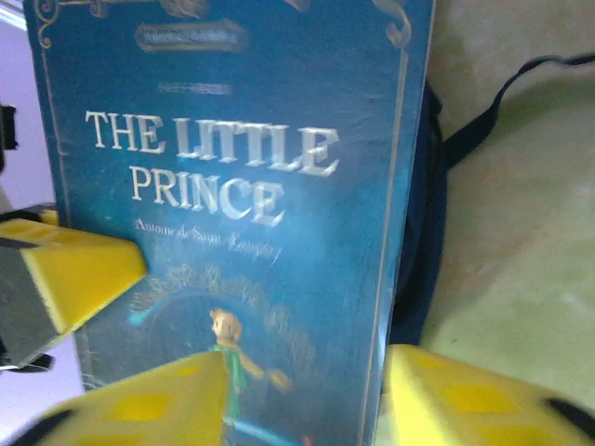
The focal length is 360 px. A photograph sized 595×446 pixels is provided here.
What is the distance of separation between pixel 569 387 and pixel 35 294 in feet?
0.850

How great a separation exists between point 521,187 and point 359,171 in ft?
0.586

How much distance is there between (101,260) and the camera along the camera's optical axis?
0.140m

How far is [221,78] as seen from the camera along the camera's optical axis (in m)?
0.112

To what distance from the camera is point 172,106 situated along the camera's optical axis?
0.121 metres

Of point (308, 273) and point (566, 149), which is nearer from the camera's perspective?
point (308, 273)

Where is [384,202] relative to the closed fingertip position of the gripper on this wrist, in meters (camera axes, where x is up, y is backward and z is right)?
(0.043, -0.013, 0.023)

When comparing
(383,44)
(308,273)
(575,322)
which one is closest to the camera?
(383,44)

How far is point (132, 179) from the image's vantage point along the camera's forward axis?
0.137 m

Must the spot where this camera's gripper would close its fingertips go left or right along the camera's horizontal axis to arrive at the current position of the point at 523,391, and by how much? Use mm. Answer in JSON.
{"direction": "right", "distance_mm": 39}

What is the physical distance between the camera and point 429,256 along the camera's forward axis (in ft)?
0.810

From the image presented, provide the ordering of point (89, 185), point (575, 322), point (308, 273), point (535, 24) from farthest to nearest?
point (535, 24)
point (575, 322)
point (89, 185)
point (308, 273)

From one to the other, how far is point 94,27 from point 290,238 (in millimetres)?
99

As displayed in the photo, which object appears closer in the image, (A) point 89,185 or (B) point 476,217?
(A) point 89,185

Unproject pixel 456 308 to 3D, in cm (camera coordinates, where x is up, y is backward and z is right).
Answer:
(-5.8, -24.7, 10.7)

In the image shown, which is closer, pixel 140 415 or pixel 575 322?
pixel 140 415

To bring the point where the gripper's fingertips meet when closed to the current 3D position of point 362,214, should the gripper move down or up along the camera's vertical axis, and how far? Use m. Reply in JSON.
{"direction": "up", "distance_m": 0.039}

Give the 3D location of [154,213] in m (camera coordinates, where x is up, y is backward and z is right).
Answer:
(0.004, -0.138, -0.056)

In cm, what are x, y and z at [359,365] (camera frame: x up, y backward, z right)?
(-5.0, -12.8, 2.1)

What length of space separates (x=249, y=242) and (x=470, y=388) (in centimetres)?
8.1

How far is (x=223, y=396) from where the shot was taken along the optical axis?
0.091 metres

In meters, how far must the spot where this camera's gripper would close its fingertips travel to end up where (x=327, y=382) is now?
0.049

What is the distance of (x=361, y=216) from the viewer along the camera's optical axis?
0.109 m

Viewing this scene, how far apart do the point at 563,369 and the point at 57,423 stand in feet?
0.771

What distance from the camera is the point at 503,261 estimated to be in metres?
0.231

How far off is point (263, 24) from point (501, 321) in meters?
0.218

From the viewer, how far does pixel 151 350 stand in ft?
0.528
